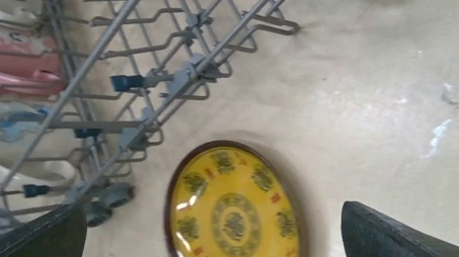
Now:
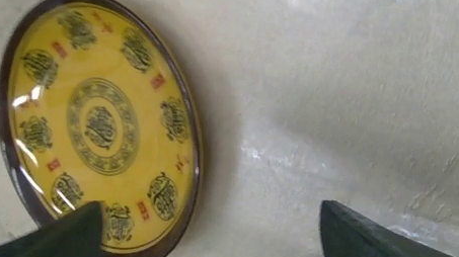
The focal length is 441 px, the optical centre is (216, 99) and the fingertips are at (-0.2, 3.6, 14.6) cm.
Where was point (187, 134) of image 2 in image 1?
[295, 233]
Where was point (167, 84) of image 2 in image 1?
[282, 200]
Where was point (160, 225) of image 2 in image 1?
out of view
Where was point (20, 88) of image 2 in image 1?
[181, 197]
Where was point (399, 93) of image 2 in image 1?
[426, 213]
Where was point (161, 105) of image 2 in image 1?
[277, 214]
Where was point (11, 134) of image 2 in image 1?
[171, 227]
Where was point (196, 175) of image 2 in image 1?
out of view
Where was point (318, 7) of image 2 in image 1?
[375, 159]
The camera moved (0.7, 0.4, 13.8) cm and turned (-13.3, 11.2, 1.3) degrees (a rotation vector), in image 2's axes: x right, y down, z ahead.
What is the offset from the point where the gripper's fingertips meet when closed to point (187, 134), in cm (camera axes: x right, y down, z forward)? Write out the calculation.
Same point in image 1: (295, 233)
Lens distortion: small
Corrected for the turn = (295, 233) rotated by (13.3, -11.2, -1.3) degrees = (208, 125)
Disparity in x = 208 - 187 = 21 px
Pixels from centre = 208 - 216 = -8 px
Depth = (focal length × move right - pixels from centre × move ahead) / disparity = (441 × 0.7 - (-8) × 13.8) / 21 = (308.7 - (-110.4)) / 21 = 419.1 / 21 = 20.0 cm
Right of the camera = (x - centre x) × depth / focal length = (187 - 216) × 20.0 / 441 = -1.3 cm
Down from the camera = (y - centre y) × depth / focal length = (134 - 99) × 20.0 / 441 = 1.6 cm
From the fingertips = (right, down, depth) - fingertips = (-1.3, 1.6, 20.0) - (-0.2, 3.6, 14.6) = (-1.1, -2.0, 5.4) cm
Would the fingertips close on that exact spot? no
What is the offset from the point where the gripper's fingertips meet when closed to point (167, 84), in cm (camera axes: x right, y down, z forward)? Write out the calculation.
Same point in image 1: (282, 200)
Lens distortion: small
Corrected for the turn = (282, 200) rotated by (13.3, -11.2, -1.3) degrees = (195, 95)
Disparity in x = 195 - 167 = 28 px
Pixels from centre = 195 - 216 = -21 px
Depth = (focal length × move right - pixels from centre × move ahead) / disparity = (441 × 0.7 - (-21) × 13.8) / 28 = (308.7 - (-289.8)) / 28 = 598.5 / 28 = 21.4 cm
Right of the camera = (x - centre x) × depth / focal length = (167 - 216) × 21.4 / 441 = -2.4 cm
Down from the camera = (y - centre y) × depth / focal length = (84 - 99) × 21.4 / 441 = -0.7 cm
From the fingertips = (right, down, depth) - fingertips = (-2.4, -0.7, 21.4) - (-0.2, 3.6, 14.6) = (-2.2, -4.3, 6.8) cm
Would the fingertips close on that exact spot? no
